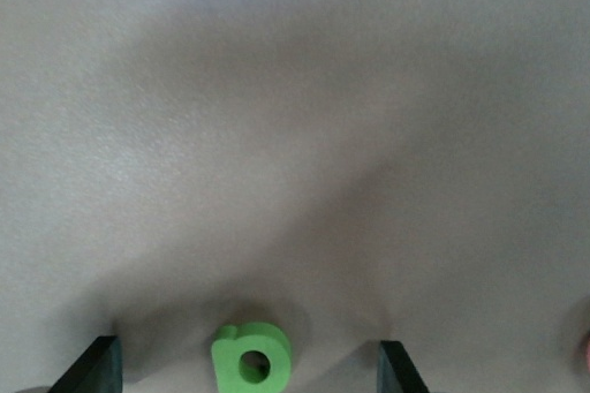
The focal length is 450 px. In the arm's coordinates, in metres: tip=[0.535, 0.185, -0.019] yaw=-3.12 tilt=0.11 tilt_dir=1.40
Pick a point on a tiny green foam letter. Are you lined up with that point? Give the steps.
Tiny green foam letter: pixel (244, 384)
Where the gripper would land: (249, 362)
Gap right in the picture: about 0.000 m
Gap up in the picture: about 0.005 m, after correcting for the viewing angle (in raw pixels, the point is below the landing spot)
Picture right, in the arm's axes = (cos(yaw), sin(yaw)) = (cos(-3.12), sin(-3.12)) = (-1.000, -0.022)
Picture up, in the arm's axes = (-sin(yaw), cos(yaw)) = (0.022, -1.000)
Move = gap right * picture right + gap up * picture up = 0.000 * (-1.000, -0.022) + 0.005 * (0.022, -1.000) = (0.000, -0.005) m
Target = tip + move = (0.535, 0.185) + (0.000, -0.005) = (0.535, 0.180) m
Distance to move = sqrt(0.000^2 + (-0.005)^2) = 0.005 m
Lined up (within 0.02 m)? 0.005 < 0.02, so yes
